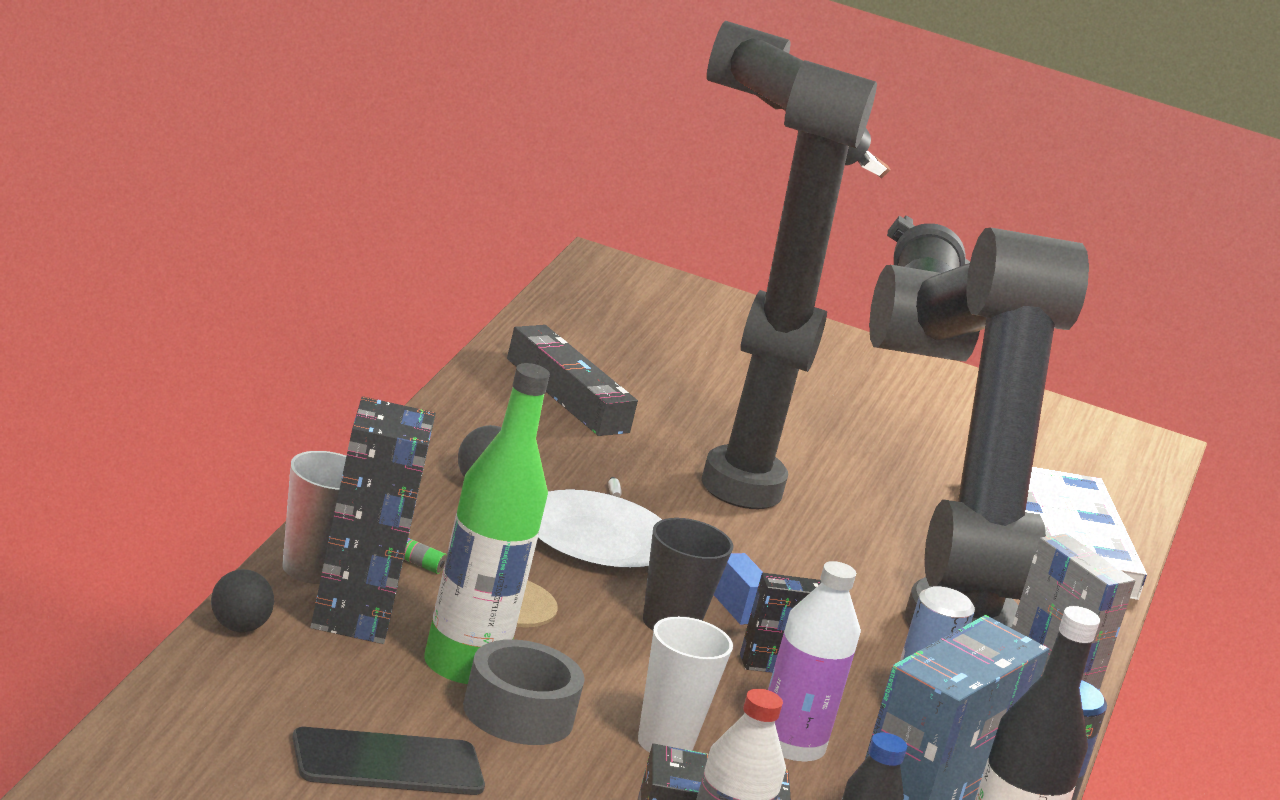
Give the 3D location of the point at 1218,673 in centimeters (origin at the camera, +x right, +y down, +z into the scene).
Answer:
(87.9, 41.6, 487.1)

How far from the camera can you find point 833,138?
3.102m

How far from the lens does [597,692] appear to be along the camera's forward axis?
9.675ft

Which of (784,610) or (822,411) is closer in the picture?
(784,610)

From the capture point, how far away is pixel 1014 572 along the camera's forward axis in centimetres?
315.2

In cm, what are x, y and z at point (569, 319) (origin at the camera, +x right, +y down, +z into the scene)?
(-8.2, -9.3, 372.0)

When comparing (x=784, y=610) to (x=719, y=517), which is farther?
(x=719, y=517)

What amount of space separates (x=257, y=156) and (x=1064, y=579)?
3126 mm

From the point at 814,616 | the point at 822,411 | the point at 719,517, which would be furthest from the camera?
the point at 822,411

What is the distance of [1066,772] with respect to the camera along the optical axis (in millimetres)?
2652

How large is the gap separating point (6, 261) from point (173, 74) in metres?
1.044

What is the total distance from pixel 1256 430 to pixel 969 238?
824mm

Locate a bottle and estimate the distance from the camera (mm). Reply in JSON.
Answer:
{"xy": [492, 536], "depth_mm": 2847}

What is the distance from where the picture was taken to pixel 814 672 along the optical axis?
288.0 centimetres

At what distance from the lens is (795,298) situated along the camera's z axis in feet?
10.703

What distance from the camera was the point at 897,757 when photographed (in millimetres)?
2654

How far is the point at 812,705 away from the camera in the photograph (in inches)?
113.95

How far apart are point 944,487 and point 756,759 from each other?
983mm

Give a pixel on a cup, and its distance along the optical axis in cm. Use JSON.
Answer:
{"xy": [681, 681], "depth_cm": 282.8}
